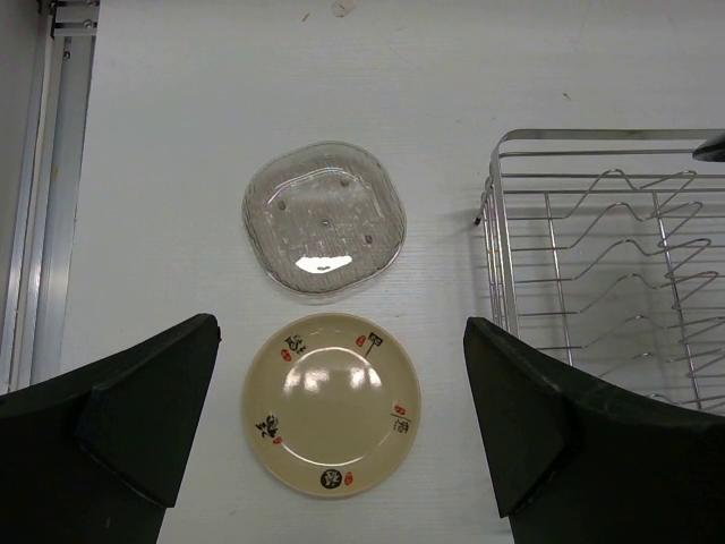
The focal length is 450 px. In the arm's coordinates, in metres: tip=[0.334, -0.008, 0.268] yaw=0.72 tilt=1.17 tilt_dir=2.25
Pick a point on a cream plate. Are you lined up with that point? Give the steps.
Cream plate: at (331, 401)
Going straight down, the gripper lands at: (328, 374)
Offset right in the picture ≈ 0.003 m
Offset up in the picture ≈ -0.022 m
Picture right, in the arm's axes = (cos(yaw), sin(yaw)) = (cos(0.72), sin(0.72)) = (0.752, 0.659)
Picture up, in the arm's axes = (-sin(yaw), cos(yaw)) = (-0.659, 0.752)
Move = offset right * picture right + offset up * picture up = 0.003 * (0.752, 0.659) + (-0.022) * (-0.659, 0.752) = (0.017, -0.015) m
Goal = tip + move = (0.334, -0.008) + (0.017, -0.015) = (0.351, -0.023) m
Distance to move = sqrt(0.017^2 + (-0.015)^2) = 0.023 m
Lined up (within 0.02 m)? 0.023 >= 0.02, so no
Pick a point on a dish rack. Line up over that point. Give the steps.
Dish rack: at (603, 221)
Going straight down, the gripper lands at: (328, 374)
Offset right in the picture ≈ 0.274 m
Offset up in the picture ≈ 0.152 m
Picture right, in the arm's axes = (cos(yaw), sin(yaw)) = (cos(0.72), sin(0.72)) = (0.752, 0.659)
Picture up, in the arm's axes = (-sin(yaw), cos(yaw)) = (-0.659, 0.752)
Move = offset right * picture right + offset up * picture up = 0.274 * (0.752, 0.659) + 0.152 * (-0.659, 0.752) = (0.106, 0.295) m
Goal = tip + move = (0.334, -0.008) + (0.106, 0.295) = (0.440, 0.287) m
Distance to move = sqrt(0.106^2 + 0.295^2) = 0.313 m
Lined up before moving (within 0.02 m)? 0.313 >= 0.02, so no
